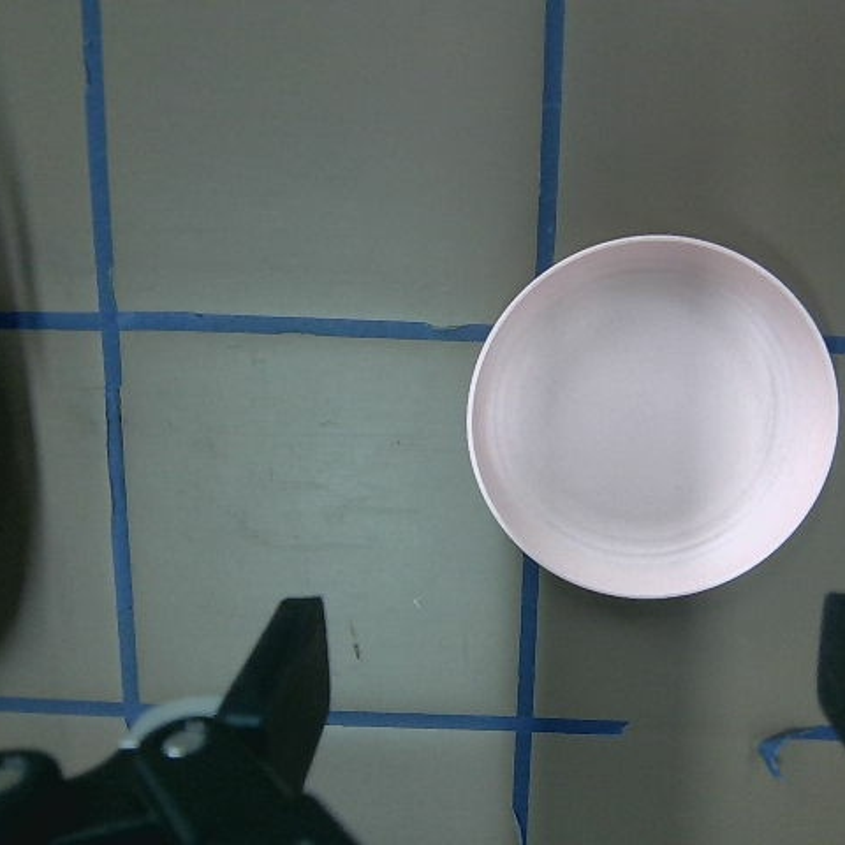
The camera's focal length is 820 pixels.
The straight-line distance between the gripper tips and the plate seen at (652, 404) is 30.6 cm.
